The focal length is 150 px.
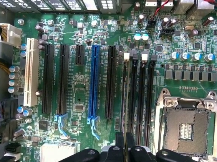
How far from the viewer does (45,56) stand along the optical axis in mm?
193

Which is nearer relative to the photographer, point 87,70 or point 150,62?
point 150,62

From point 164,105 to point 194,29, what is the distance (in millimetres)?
102

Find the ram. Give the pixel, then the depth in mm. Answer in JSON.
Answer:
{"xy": [124, 97], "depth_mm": 192}

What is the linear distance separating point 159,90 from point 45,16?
0.588 feet

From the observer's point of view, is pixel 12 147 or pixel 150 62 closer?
pixel 150 62

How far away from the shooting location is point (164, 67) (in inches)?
7.36

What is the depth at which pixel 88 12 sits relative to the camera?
196 millimetres

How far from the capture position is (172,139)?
0.185 meters

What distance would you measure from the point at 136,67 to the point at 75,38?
0.088 m

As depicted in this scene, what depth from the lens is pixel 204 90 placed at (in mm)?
182

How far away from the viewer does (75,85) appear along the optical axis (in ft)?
0.655

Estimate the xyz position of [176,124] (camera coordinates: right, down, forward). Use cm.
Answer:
(8.5, 5.4, 18.4)

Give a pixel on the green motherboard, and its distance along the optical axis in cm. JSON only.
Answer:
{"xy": [82, 89], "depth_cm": 19.9}

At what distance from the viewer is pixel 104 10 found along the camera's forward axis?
0.187 m

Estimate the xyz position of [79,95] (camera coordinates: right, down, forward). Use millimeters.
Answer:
(-38, 19, 199)

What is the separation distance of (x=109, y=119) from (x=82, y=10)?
5.67 inches

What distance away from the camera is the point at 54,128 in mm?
203
